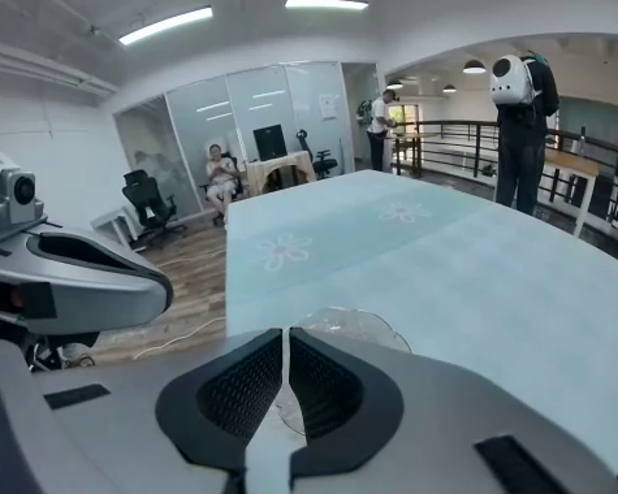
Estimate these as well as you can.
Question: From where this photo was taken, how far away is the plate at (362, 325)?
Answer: 0.8 ft

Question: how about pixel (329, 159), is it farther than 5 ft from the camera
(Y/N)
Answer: Y

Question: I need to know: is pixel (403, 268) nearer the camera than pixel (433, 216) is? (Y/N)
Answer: Y

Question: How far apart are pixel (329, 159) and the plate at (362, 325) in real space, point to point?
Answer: 10.8 ft

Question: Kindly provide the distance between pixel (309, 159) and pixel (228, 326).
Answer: 8.5 ft

